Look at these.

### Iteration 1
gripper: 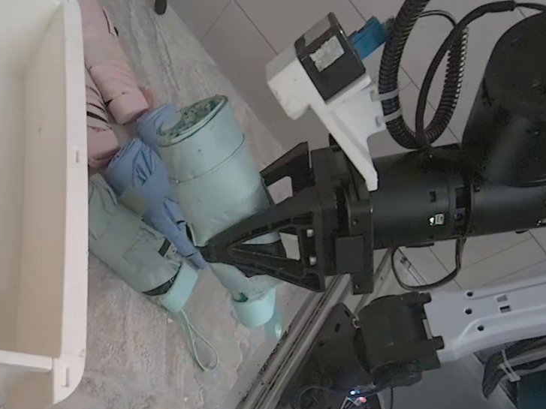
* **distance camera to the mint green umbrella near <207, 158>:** 34.6 centimeters
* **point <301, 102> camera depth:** 33.9 centimeters
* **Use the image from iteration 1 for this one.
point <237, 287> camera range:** 39.2 centimeters
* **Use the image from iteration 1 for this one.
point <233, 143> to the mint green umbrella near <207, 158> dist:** 2.1 centimeters

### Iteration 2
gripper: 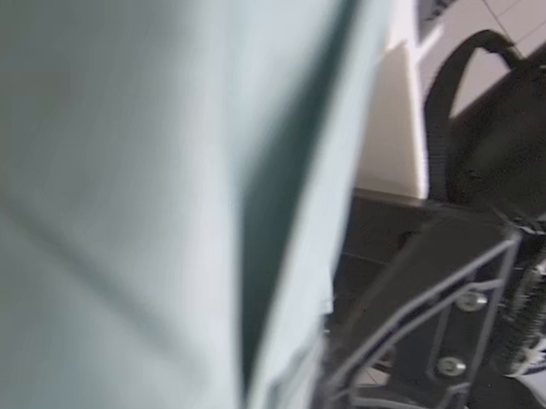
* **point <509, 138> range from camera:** 25.5 centimeters
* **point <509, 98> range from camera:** 26.0 centimeters
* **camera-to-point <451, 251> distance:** 17.8 centimeters
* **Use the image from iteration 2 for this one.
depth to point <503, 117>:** 25.8 centimeters
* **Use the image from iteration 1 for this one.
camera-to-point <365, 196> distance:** 34.9 centimeters
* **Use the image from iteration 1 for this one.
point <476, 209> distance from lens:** 36.2 centimeters
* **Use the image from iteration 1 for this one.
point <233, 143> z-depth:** 35.5 centimeters
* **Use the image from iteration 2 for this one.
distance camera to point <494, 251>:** 18.4 centimeters
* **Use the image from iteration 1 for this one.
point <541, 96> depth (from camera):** 30.0 centimeters
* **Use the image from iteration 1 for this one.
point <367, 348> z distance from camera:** 61.2 centimeters
